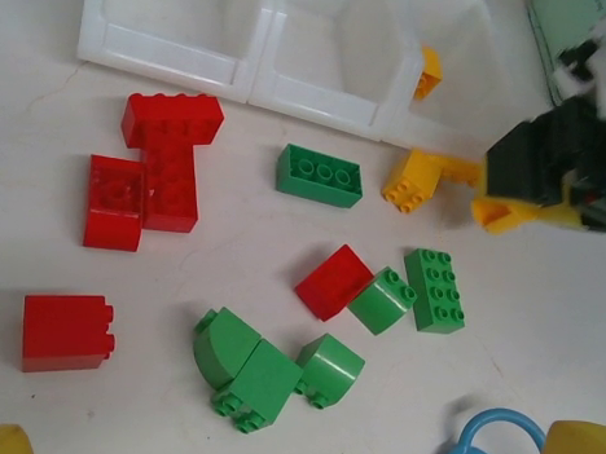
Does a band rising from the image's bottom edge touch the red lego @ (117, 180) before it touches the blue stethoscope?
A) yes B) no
B
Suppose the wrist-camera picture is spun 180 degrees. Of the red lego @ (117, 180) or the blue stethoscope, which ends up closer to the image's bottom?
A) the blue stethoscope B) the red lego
B
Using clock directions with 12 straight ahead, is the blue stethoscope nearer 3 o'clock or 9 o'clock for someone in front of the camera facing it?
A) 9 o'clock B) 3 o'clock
A
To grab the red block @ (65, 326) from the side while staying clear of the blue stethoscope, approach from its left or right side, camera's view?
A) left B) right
A
